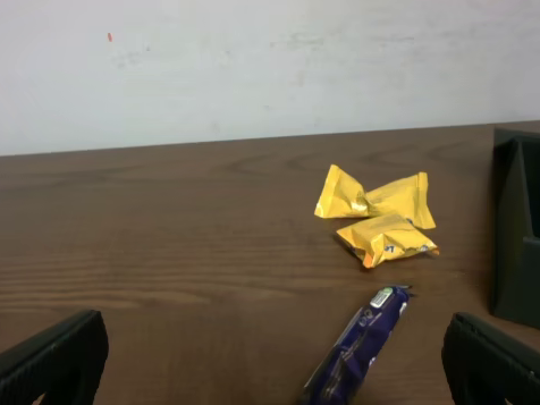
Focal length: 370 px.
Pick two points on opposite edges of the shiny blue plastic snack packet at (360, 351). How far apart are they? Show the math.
Physical size ≈ 2.7 cm
Opposite edges: (339, 337), (373, 360)
Apparent size = sqrt((373 - 339)^2 + (360 - 337)^2) = 41 px
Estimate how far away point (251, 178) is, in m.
0.491
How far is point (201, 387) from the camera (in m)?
0.250
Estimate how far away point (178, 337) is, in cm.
28.5
